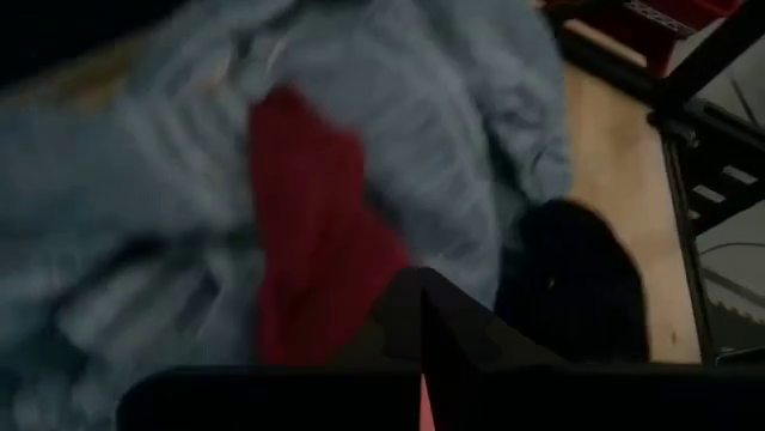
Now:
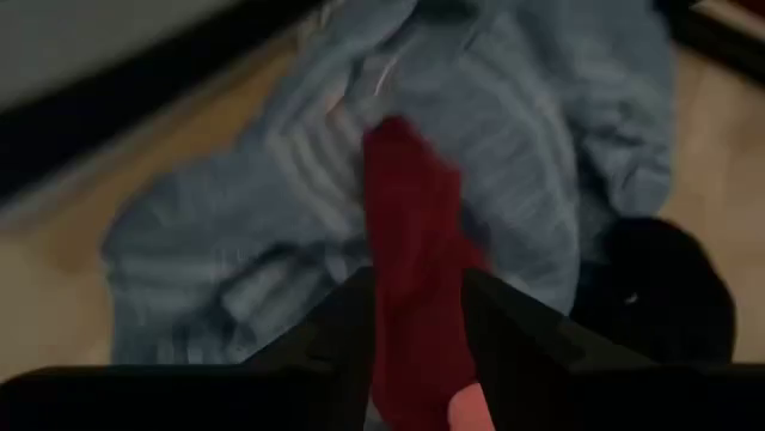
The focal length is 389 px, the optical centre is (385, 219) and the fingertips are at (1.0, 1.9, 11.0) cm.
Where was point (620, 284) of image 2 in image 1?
[540, 269]
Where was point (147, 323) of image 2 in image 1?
out of view
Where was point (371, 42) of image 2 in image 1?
[258, 17]
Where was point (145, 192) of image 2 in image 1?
out of view
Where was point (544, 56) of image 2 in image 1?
[445, 39]
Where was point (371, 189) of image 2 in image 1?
[260, 168]
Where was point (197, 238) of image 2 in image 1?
[17, 235]
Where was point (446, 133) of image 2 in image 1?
[345, 109]
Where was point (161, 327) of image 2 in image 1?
out of view
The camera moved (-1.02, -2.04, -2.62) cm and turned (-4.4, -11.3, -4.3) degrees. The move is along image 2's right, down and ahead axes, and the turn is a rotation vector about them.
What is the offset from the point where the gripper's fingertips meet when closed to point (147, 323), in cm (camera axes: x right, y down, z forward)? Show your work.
Match in image 1: out of view, so can't triangulate
Estimated depth ≈ 19.6 cm
Right of the camera = (x - centre x) · depth / focal length = (147 - 385) · 19.6 / 389 = -12.0 cm
Down from the camera = (y - centre y) · depth / focal length = (323 - 219) · 19.6 / 389 = 5.2 cm
From the fingertips = (right, down, depth) - fingertips = (-12.0, 5.2, 19.6) - (1.0, 1.9, 11.0) = (-13.0, 3.3, 8.6) cm
Between the fingers? no
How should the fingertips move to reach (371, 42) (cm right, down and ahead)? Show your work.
Match in image 1: (258, 17)
Lens distortion: small
Without the rotation = (258, 17) rotated by (4.4, 11.3, 4.3) degrees = (351, -20)
Shift in y = -20 - 42 = -62 px
Pixels from centre = -20 - 219 = -239 px
Depth = (focal length · move down - pixels from centre · move ahead) / shift = (389 · (-2.04) - (-239) · (-2.62)) / (-62) = (-793.56 - 626.18) / (-62) = -1419.74 / (-62) = 22.9 cm
Right of the camera = (x - centre x) · depth / focal length = (371 - 385) · 22.9 / 389 = -0.8 cm
Down from the camera = (y - centre y) · depth / focal length = (42 - 219) · 22.9 / 389 = -10.4 cm
From the fingertips = (right, down, depth) - fingertips = (-0.8, -10.4, 22.9) - (1.0, 1.9, 11.0) = (-1.8, -12.3, 11.9) cm
Between the fingers? no
